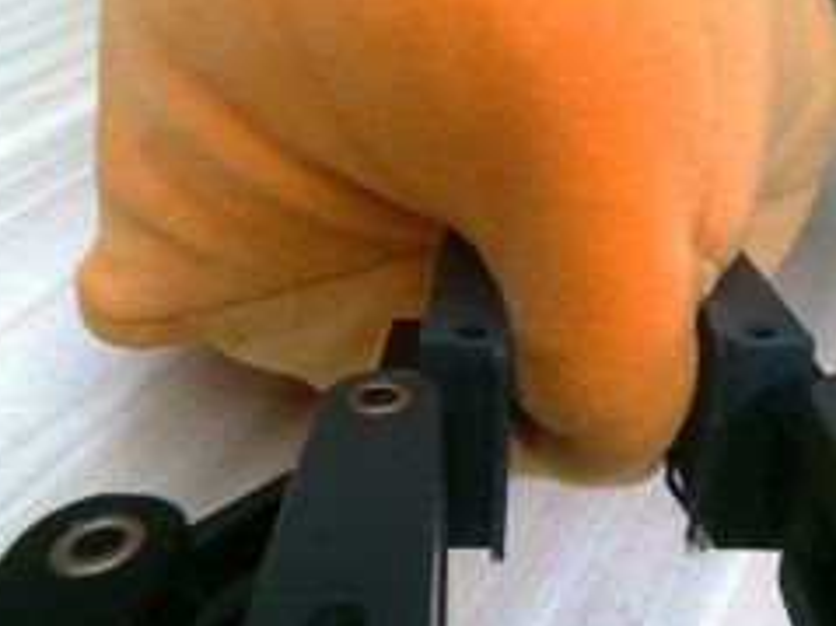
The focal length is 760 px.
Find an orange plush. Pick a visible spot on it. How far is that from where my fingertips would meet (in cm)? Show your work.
Where the fingertips would meet: at (582, 295), depth ≈ 11.4 cm
Orange plush: at (477, 89), depth ≈ 7.3 cm
Forward = object depth - fingertip depth = 7.3 - 11.4 = -4.1 cm
Right of the fingertips ≈ -1.3 cm
Down from the fingertips ≈ -2.2 cm
Distance = √(forward² + right² + down²) = √((-4.1)² + (-1.3)² + (-2.2)²) = 4.8 cm
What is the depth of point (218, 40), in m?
0.081
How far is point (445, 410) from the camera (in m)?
0.077
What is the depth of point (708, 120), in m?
0.076
